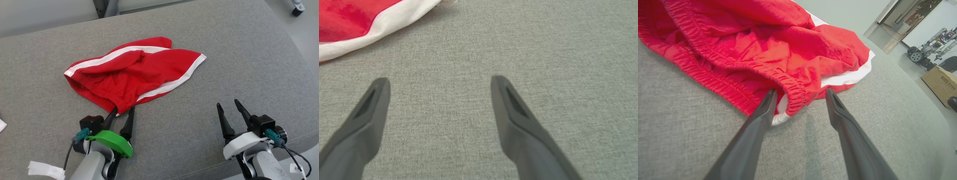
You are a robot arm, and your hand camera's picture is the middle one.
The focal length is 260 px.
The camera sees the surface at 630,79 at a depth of 8.3 inches.
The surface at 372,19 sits 8.1 inches from the camera.
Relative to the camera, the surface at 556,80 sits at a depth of 8.0 inches.
